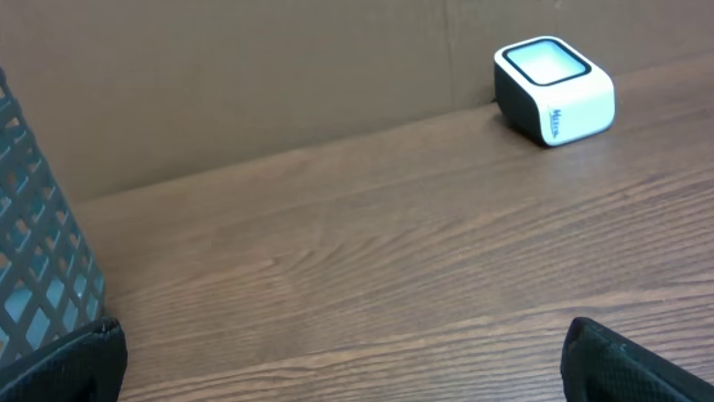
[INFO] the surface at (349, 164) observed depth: 55 centimetres
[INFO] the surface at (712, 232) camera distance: 32 centimetres
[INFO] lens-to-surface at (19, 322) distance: 22 centimetres
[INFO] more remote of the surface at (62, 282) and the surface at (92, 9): the surface at (92, 9)
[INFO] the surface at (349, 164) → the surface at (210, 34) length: 26 centimetres
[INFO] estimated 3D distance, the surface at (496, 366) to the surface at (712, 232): 20 centimetres
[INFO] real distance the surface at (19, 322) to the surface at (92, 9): 47 centimetres
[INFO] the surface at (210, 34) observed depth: 55 centimetres
